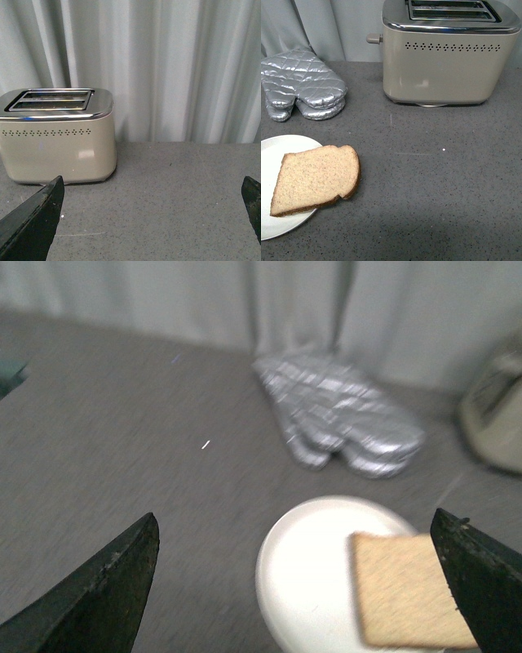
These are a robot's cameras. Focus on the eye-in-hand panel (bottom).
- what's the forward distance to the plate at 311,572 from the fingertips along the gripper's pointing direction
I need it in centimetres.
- About 16.0 centimetres
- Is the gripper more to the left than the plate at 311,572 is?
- Yes
